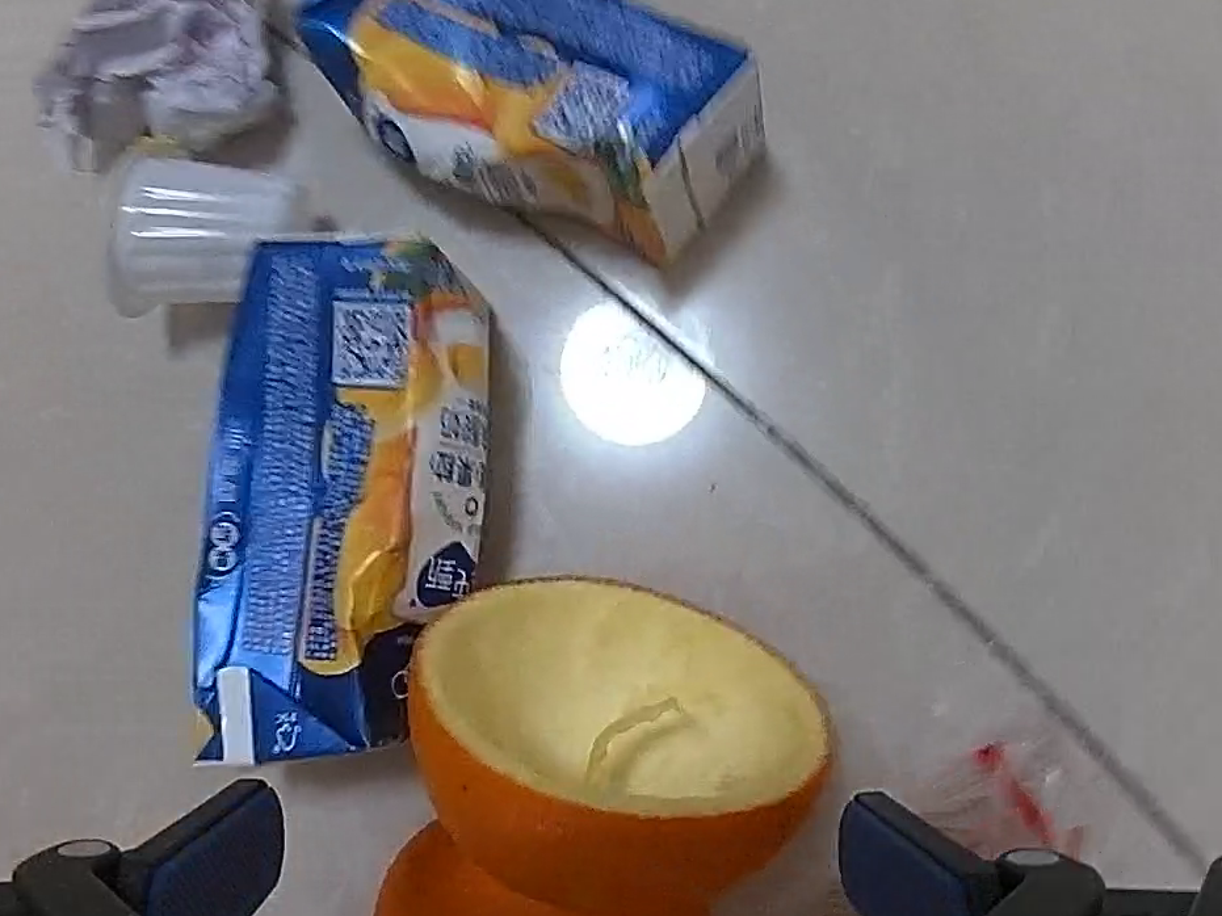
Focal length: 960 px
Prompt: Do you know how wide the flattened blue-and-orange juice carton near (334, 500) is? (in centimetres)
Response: 6.0 centimetres.

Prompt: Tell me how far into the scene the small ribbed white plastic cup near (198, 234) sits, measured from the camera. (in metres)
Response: 0.205 metres.

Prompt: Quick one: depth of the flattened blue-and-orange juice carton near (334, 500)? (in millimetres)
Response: 187 millimetres.

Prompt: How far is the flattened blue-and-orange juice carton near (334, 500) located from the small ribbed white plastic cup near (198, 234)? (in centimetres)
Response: 8.0 centimetres.

